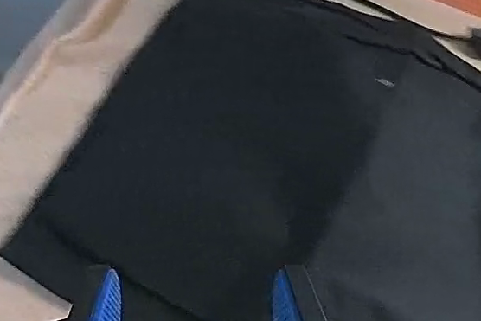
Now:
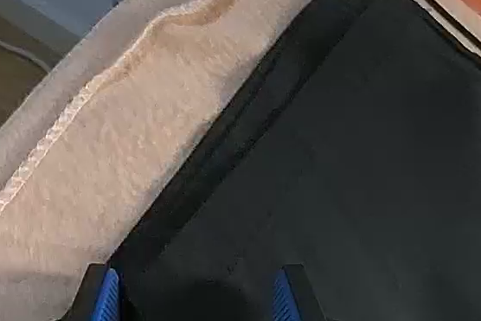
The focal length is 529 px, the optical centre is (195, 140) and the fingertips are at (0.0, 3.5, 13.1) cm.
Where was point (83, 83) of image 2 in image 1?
[7, 101]
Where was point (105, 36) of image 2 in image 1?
[19, 67]
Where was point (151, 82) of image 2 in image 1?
[57, 89]
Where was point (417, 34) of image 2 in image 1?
[268, 2]
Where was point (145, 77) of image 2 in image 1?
[52, 86]
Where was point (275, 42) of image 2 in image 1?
[145, 39]
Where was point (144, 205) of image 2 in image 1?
[56, 167]
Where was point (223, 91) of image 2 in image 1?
[108, 81]
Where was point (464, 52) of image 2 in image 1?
[320, 3]
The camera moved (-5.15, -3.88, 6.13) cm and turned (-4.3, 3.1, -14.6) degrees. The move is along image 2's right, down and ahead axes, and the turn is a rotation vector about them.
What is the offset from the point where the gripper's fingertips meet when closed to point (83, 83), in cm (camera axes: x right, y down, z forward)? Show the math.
Same point in image 1: (7, 101)
Lens distortion: too large to triangulate
Depth ≈ 15.5 cm
Right of the camera = (x - centre x) · depth / focal length = (83 - 195) · 15.5 / 529 = -3.3 cm
Down from the camera = (y - centre y) · depth / focal length = (83 - 140) · 15.5 / 529 = -1.7 cm
From the fingertips = (right, down, depth) - fingertips = (-3.3, -1.7, 15.5) - (0.0, 3.5, 13.1) = (-3.3, -5.2, 2.4) cm
Would the fingertips close on that exact spot? no
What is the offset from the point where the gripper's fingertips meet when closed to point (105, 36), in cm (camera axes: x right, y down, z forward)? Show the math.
Same point in image 1: (19, 67)
Lens distortion: too large to triangulate
Depth ≈ 16.8 cm
Right of the camera = (x - centre x) · depth / focal length = (105 - 195) · 16.8 / 529 = -2.9 cm
Down from the camera = (y - centre y) · depth / focal length = (36 - 140) · 16.8 / 529 = -3.3 cm
From the fingertips = (right, down, depth) - fingertips = (-2.9, -3.3, 16.8) - (0.0, 3.5, 13.1) = (-2.9, -6.8, 3.7) cm
Would the fingertips close on that exact spot? no
